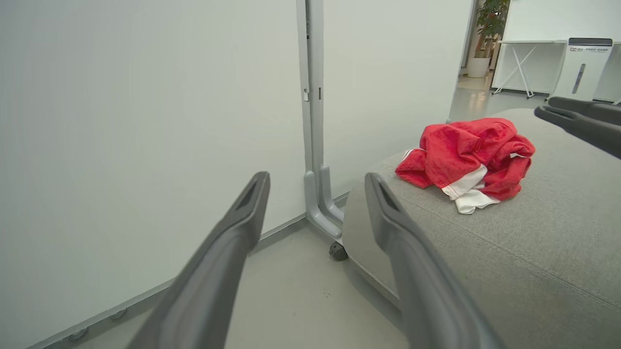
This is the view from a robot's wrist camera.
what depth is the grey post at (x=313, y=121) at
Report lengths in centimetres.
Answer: About 71.8 centimetres.
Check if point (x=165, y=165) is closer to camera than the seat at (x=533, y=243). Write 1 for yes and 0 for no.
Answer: 0
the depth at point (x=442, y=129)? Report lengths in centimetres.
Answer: It's roughly 43.2 centimetres from the lens.
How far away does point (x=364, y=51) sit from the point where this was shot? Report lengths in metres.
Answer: Somewhere near 0.744 metres.
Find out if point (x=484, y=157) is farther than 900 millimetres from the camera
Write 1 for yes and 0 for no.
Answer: 0
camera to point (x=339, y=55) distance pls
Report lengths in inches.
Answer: Roughly 27.3 inches.
